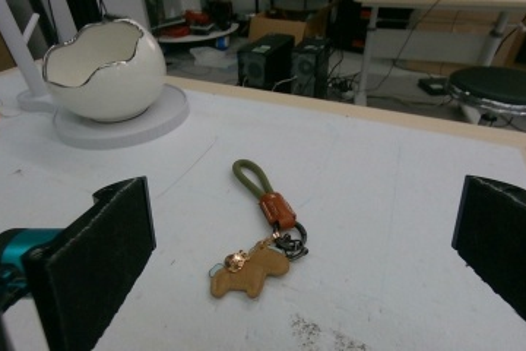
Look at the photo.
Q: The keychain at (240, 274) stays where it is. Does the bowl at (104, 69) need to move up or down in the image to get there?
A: Down
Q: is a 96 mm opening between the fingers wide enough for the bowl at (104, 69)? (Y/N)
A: N
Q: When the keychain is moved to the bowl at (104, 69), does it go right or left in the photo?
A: Left
